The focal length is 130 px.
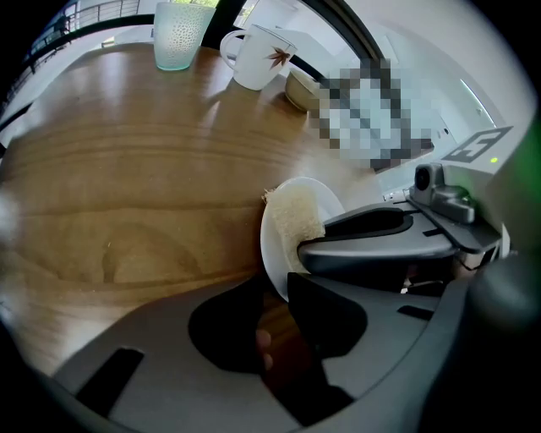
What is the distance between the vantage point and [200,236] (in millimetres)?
89

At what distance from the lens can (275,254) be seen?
0.107 meters

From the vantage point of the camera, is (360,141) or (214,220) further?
(360,141)

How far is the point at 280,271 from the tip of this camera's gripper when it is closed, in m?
0.006

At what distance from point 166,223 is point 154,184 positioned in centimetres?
3.3

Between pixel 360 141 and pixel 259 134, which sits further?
pixel 360 141

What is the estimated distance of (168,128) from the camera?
0.087 meters

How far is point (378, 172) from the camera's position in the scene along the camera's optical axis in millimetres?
1147

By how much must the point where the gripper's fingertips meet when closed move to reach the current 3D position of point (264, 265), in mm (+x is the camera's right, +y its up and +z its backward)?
(-15, 8, 0)

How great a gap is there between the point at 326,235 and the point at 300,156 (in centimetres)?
12.4

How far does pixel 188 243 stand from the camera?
0.271 ft

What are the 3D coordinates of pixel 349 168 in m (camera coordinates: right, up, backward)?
(0.190, 0.114, -0.275)

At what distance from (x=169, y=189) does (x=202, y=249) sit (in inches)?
2.13

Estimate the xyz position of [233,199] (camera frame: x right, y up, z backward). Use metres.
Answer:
(-0.034, 0.014, -0.110)

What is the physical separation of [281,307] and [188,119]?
0.210 meters

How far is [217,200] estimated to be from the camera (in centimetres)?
10.2

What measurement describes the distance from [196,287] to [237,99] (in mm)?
225

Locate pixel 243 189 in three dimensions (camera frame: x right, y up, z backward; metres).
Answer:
(-0.027, 0.024, -0.117)

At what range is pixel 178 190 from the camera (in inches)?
3.40

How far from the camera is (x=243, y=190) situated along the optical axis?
11.6 cm

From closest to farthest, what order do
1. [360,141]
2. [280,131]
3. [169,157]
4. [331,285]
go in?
[331,285] → [169,157] → [280,131] → [360,141]

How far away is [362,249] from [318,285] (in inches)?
1.32

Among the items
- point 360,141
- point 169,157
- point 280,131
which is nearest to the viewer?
point 169,157

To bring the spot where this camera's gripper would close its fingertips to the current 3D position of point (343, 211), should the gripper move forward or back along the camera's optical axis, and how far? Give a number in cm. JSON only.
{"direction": "forward", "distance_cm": 7.2}

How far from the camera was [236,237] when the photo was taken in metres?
0.103

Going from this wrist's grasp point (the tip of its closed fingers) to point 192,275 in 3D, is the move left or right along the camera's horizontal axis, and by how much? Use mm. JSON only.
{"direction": "left", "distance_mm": 66}
